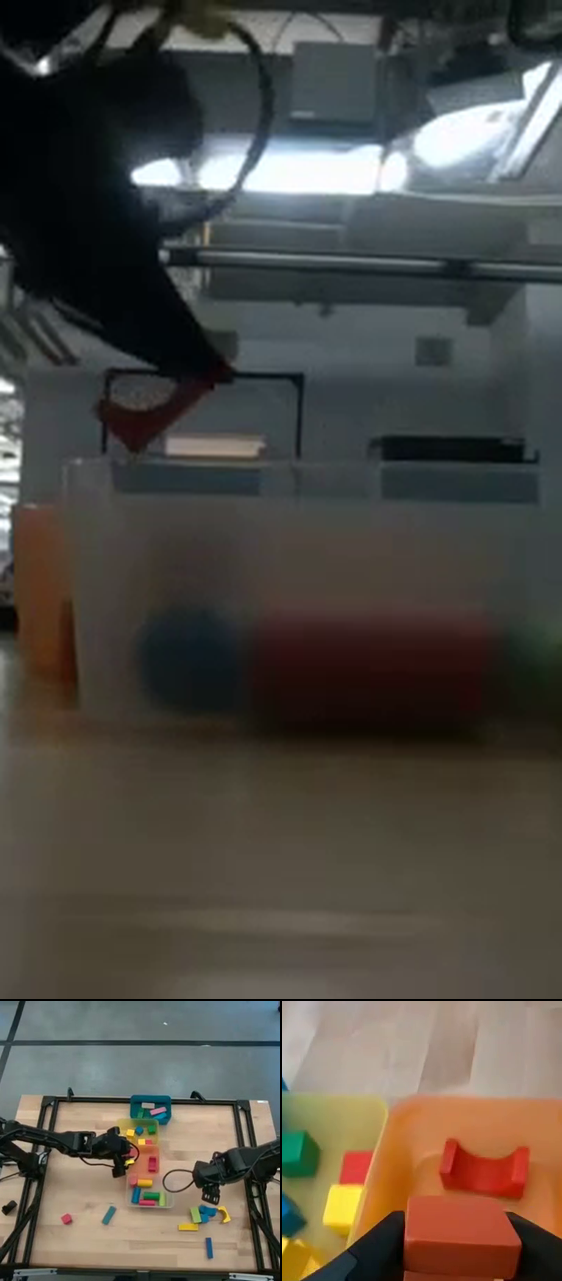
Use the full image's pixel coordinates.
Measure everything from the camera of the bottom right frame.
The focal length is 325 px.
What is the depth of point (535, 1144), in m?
0.236
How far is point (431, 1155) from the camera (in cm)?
27.4
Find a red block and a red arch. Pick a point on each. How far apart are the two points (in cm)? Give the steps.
Red block: pixel (461, 1238), depth ≈ 8.1 cm
Red arch: pixel (484, 1170), depth ≈ 24.6 cm
Gap across the image ≈ 4.5 cm
Depth gap = 24.6 - 8.1 = 16.5 cm
Distance = √(gap across the image² + depth gap²) = √(4.5² + 16.5²) = 17.1 cm
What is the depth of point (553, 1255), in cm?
7.3
